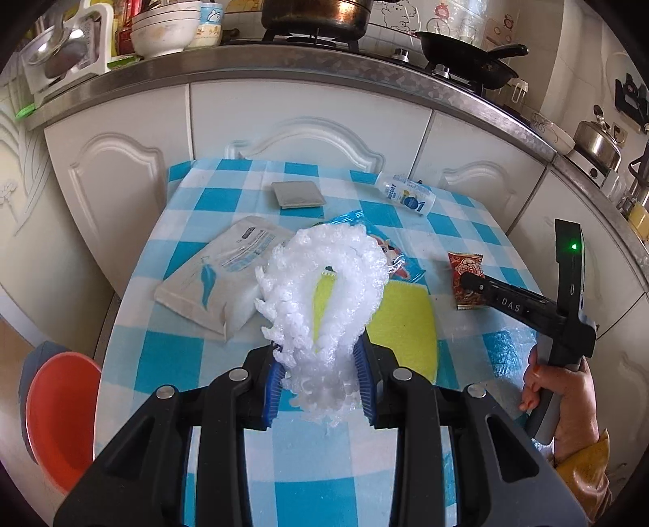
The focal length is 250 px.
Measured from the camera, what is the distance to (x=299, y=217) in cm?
30.7

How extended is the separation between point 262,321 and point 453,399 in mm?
166

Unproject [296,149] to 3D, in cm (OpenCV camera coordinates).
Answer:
(-4.2, -19.7, 39.2)

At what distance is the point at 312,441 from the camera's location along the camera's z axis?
0.475 feet

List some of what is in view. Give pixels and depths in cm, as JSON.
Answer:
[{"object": "blue-checked table", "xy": [220, 363], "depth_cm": 17.1}, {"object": "yellow cloth", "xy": [401, 320], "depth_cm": 19.0}, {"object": "white pouch", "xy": [219, 271], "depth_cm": 20.4}]

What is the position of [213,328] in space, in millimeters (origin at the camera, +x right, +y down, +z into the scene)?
(-86, 52, 182)

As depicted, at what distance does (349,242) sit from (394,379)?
0.055 m

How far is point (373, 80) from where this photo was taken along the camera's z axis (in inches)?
11.28

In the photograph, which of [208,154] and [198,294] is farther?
[208,154]

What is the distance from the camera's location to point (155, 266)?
0.710ft

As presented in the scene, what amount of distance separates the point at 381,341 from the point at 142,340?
19.8 cm

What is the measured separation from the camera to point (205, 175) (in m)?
0.342

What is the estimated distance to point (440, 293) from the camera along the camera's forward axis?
0.866 ft

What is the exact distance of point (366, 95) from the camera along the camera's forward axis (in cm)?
32.7

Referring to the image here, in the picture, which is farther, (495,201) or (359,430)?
(495,201)

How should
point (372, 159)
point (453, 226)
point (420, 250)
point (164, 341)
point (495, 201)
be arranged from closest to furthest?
point (164, 341)
point (420, 250)
point (453, 226)
point (372, 159)
point (495, 201)

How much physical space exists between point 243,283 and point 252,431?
0.117m

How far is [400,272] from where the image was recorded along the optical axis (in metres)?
0.257
